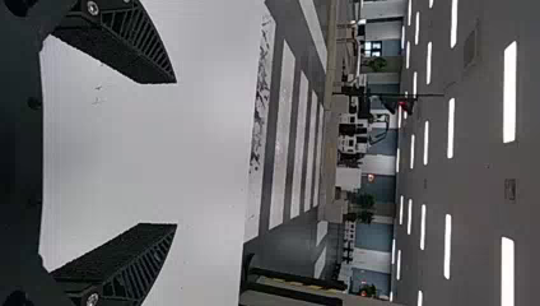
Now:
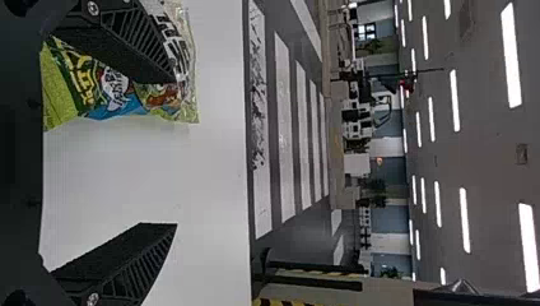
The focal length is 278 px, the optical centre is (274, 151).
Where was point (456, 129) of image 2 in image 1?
[449, 156]
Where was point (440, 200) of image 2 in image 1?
[425, 224]
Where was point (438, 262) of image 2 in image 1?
[417, 284]
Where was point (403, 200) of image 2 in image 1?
[388, 218]
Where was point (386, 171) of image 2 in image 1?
[376, 188]
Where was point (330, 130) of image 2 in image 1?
[326, 142]
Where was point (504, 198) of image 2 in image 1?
[490, 230]
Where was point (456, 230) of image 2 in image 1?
[438, 254]
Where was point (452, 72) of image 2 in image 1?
[452, 100]
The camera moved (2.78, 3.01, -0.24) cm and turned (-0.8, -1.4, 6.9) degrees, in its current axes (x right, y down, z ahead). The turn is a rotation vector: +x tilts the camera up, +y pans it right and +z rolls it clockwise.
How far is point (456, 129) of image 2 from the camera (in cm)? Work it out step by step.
In image 1: (449, 156)
Lens distortion: small
Without the rotation = (449, 156) rotated by (0.8, 1.4, -6.9) degrees = (458, 130)
Parallax in x = 458 - 456 = 2 px, too small to triangulate
Depth: about 558.7 cm
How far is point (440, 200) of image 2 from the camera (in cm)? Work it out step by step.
In image 1: (425, 224)
Lens distortion: small
Without the rotation = (425, 224) rotated by (0.8, 1.4, -6.9) degrees = (441, 202)
Parallax in y = 202 - 200 = 2 px, too small to triangulate
Depth: about 729.2 cm
